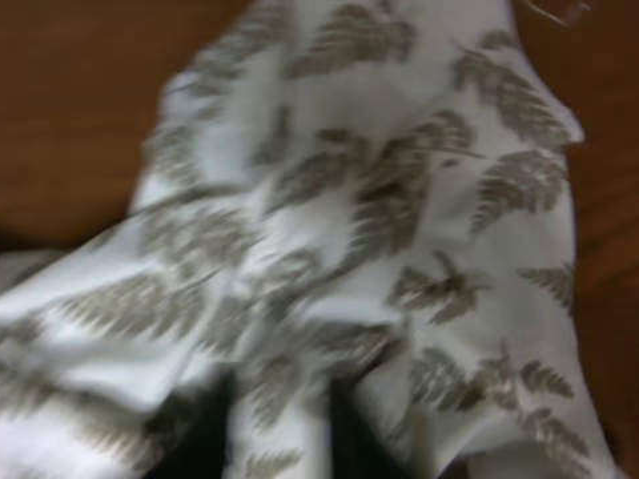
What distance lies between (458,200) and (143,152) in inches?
6.93

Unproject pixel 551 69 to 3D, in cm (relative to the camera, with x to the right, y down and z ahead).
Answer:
(13.8, -10.2, 27.0)

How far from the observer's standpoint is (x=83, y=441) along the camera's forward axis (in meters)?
0.213

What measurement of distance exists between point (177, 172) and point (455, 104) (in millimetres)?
159

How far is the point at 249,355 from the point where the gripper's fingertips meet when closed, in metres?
0.132

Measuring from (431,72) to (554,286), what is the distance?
0.440ft

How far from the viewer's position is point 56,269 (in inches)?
8.43

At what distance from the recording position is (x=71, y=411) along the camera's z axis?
21.3 centimetres

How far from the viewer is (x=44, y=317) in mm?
213

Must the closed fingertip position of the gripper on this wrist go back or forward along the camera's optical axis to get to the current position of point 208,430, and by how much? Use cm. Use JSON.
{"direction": "back", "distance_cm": 3.1}

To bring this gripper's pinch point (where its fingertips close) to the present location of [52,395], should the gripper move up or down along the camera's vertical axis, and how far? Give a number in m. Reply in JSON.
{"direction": "down", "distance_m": 0.047}

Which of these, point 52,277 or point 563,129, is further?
point 563,129

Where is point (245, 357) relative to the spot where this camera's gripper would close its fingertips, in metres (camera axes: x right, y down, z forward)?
(-0.029, 0.027, 0.127)

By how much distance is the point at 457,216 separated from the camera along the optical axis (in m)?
0.228

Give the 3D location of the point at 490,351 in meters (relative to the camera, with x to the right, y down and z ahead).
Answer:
(0.082, 0.054, 0.216)

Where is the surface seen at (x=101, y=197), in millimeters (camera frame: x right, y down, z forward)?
(-125, -24, 236)

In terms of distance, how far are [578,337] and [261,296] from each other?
18.5cm

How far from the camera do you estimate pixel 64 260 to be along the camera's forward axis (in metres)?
0.218

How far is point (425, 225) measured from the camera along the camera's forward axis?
225mm

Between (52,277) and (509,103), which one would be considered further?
(509,103)

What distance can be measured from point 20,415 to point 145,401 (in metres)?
0.065

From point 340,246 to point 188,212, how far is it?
80 millimetres

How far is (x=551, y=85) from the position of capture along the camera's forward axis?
0.270 metres

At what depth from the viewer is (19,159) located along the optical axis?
232 millimetres
